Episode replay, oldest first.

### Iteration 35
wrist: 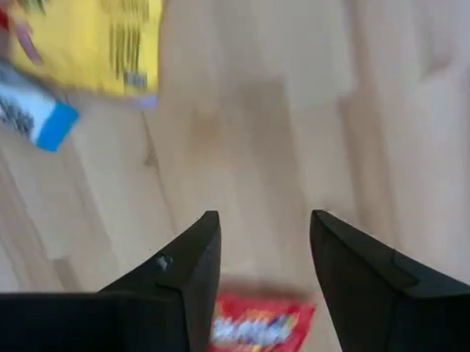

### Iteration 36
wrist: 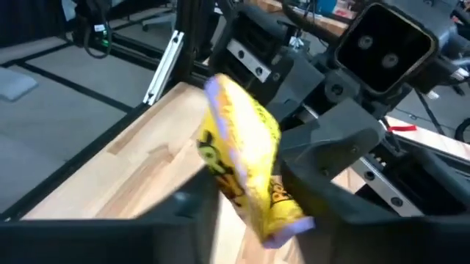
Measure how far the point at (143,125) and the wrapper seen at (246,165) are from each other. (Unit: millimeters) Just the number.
354
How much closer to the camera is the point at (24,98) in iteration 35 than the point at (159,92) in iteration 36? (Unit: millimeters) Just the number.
277
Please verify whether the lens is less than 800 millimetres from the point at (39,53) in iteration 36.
no
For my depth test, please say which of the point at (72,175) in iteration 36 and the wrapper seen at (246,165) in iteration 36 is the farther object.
point at (72,175) in iteration 36
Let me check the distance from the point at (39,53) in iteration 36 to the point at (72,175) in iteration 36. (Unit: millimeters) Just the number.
2108
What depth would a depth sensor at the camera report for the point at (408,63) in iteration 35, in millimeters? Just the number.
189
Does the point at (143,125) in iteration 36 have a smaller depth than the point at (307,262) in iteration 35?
no
